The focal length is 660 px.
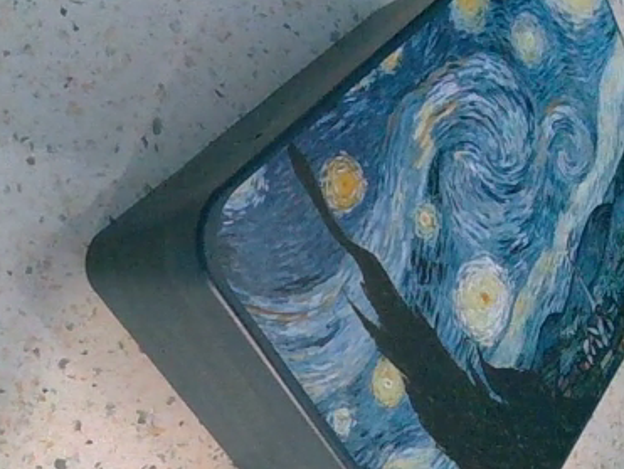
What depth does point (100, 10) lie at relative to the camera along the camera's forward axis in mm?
197

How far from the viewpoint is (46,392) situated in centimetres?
17.4

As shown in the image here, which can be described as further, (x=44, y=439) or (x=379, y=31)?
(x=379, y=31)

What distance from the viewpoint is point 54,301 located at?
17.9 centimetres

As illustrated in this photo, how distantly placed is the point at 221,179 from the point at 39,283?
7.4 centimetres

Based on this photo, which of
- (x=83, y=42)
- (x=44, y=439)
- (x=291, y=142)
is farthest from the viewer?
(x=83, y=42)

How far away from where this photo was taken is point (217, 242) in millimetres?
128

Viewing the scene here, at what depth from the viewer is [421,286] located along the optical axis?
6.36 inches

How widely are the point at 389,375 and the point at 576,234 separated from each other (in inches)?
3.41

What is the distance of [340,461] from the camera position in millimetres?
143

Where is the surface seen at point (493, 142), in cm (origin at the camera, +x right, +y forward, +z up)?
(4.8, 18.3, 2.4)

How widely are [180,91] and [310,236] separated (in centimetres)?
9.3

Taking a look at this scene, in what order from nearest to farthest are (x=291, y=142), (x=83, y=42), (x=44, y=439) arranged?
(x=291, y=142) → (x=44, y=439) → (x=83, y=42)

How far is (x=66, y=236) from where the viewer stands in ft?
0.601

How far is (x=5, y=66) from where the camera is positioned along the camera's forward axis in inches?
7.02

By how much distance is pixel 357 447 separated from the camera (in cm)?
14.5

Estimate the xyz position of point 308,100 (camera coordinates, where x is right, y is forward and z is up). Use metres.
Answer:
(-0.001, 0.160, 0.031)

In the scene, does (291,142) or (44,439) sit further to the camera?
(44,439)

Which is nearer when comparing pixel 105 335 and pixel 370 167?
pixel 370 167

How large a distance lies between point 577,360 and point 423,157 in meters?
0.085

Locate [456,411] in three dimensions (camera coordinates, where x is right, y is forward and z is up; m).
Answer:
(0.036, 0.166, -0.045)
